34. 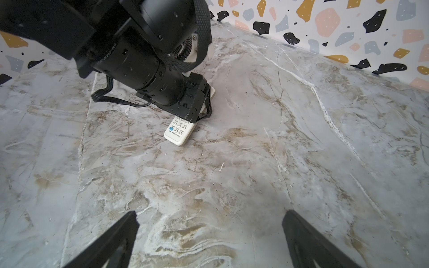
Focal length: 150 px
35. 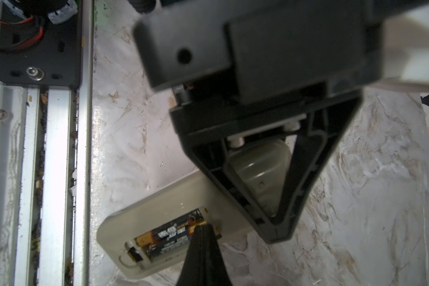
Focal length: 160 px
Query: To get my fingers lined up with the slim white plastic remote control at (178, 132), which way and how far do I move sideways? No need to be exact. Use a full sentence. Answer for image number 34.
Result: Relative to the jaws, the side-to-side position of the slim white plastic remote control at (178, 132) is 2 inches to the left.
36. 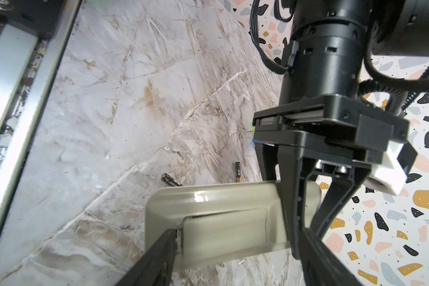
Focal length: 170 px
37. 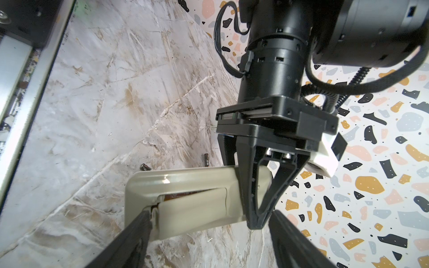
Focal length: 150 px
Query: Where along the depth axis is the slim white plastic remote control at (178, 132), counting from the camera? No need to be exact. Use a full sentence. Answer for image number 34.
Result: The distance between the lens and the slim white plastic remote control at (178, 132) is 11 inches.
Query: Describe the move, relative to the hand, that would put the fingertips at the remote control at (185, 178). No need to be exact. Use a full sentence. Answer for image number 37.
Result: To land the fingertips on the remote control at (185, 178), translate the gripper 1 inch to the left, 0 inches up and 1 inch forward.
